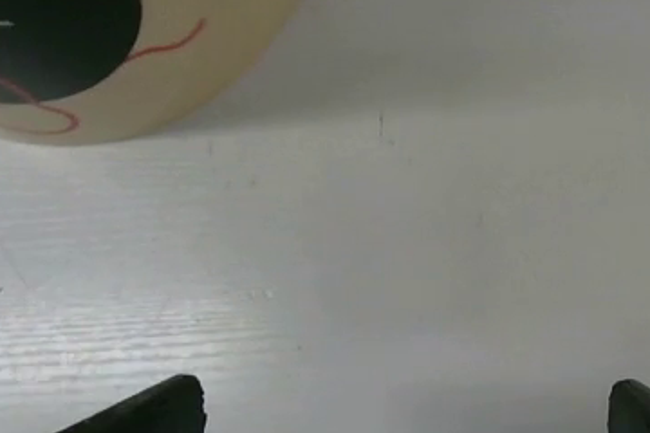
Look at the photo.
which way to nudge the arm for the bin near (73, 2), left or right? left
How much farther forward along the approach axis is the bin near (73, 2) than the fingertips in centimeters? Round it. 11 cm
